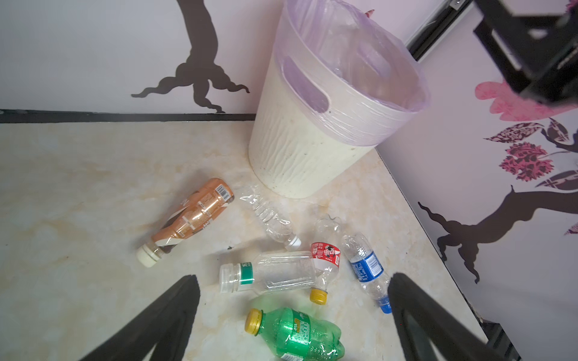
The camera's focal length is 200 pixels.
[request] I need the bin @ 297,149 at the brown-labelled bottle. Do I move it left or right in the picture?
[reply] left
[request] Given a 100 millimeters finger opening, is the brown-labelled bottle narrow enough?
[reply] Yes
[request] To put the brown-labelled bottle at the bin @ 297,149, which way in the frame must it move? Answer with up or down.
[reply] up
